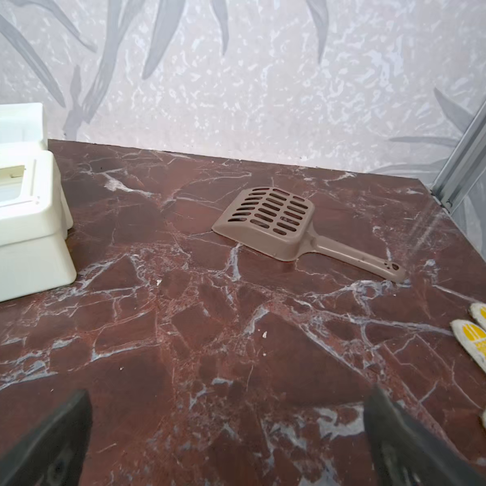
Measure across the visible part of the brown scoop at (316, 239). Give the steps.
Physical size ≈ 19.4 cm
Endpoints: (231, 203), (405, 277)
Size in pixels = √((405 - 231)² + (277 - 203)²) = 189 px
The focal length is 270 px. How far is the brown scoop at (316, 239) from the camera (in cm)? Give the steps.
Distance = focal length · physical size / size in pixels = 270 · 19.4 / 189 = 27.7 cm
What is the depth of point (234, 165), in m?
0.408
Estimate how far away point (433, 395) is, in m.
0.196
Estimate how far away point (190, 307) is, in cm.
23.2
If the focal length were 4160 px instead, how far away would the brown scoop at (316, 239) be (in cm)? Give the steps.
Distance = focal length · physical size / size in pixels = 4160 · 19.4 / 189 = 427.0 cm
